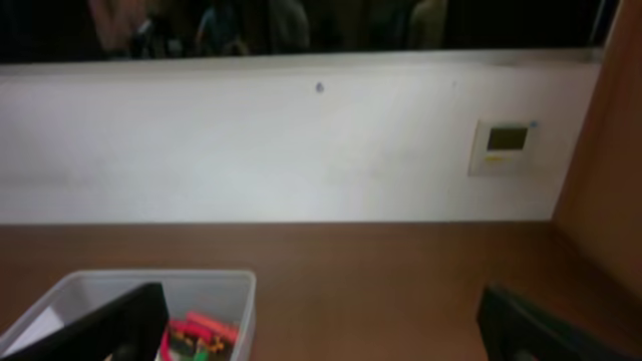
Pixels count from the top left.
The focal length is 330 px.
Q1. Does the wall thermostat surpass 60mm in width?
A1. yes

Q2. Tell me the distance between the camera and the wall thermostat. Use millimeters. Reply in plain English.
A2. 712mm, roughly.

